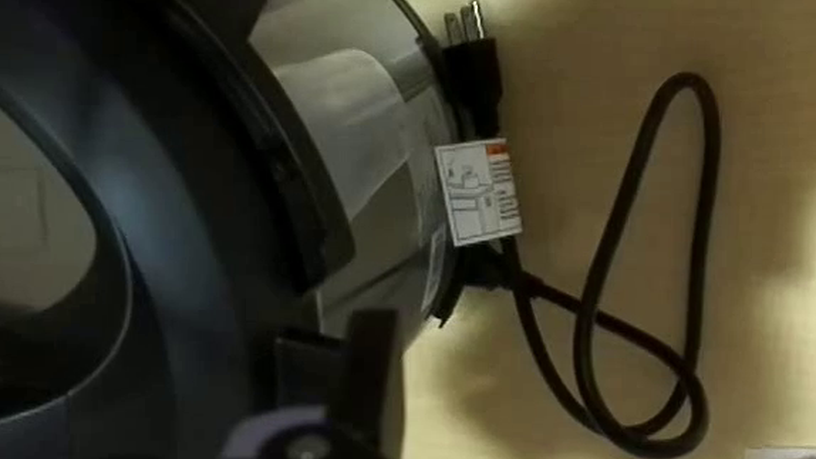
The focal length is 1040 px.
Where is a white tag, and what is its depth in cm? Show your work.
Position in the image: (472, 164)
Opposite edges: (469, 142), (489, 239)
Apparent size = sqrt((489 - 469)^2 + (239 - 142)^2) = 99 px
Real size ≈ 4.5 cm
Distance from the camera = focal length * real size / apparent size = 1040 * 4.5 / 99 = 47.3 cm
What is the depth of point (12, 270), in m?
0.304
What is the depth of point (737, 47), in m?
0.487
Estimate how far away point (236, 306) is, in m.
0.304
